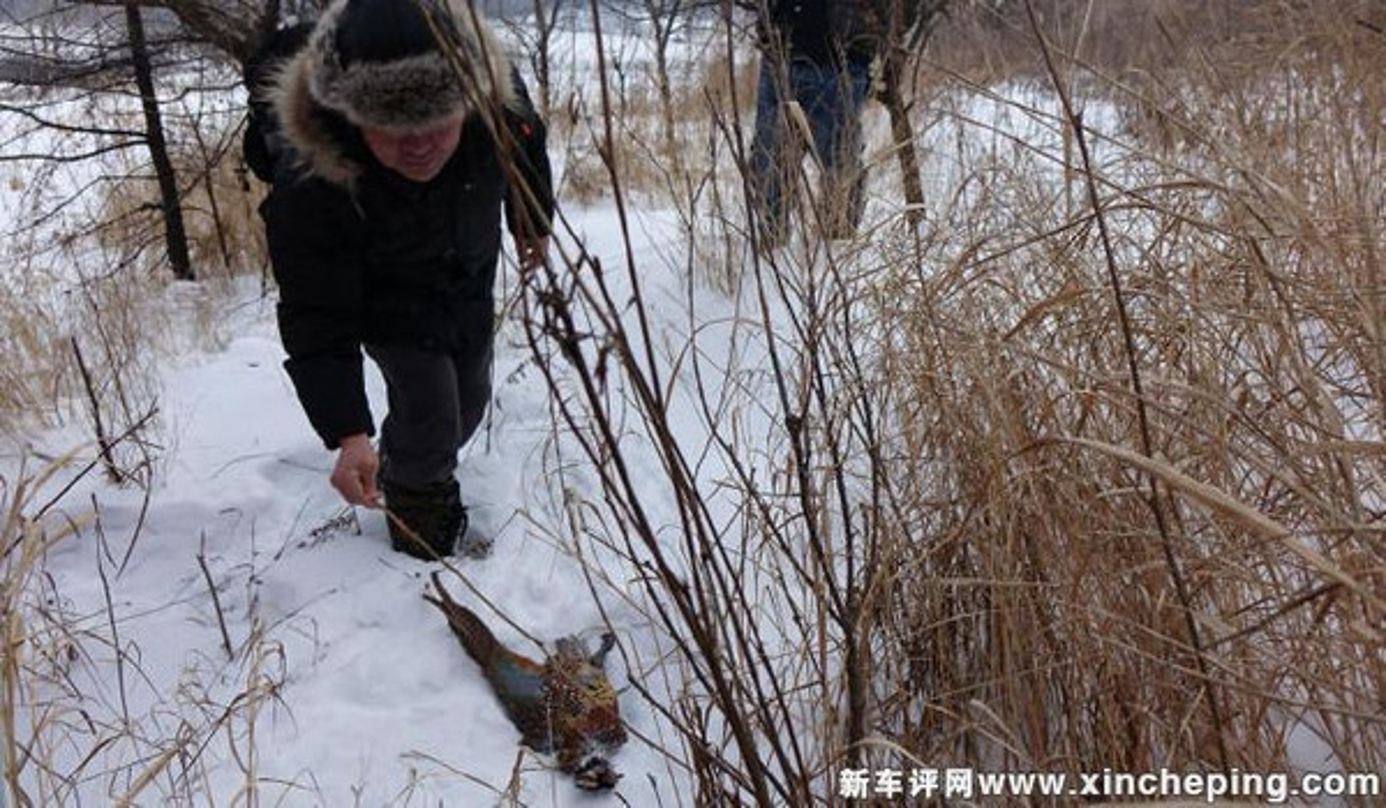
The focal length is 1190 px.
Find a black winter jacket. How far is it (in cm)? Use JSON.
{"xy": [391, 245], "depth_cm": 256.4}
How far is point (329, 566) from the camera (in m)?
2.590
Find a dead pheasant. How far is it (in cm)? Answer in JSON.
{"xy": [548, 696], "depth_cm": 214.8}
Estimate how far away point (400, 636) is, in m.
2.389
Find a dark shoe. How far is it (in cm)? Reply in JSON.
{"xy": [426, 518], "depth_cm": 267.6}
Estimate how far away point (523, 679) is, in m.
2.259
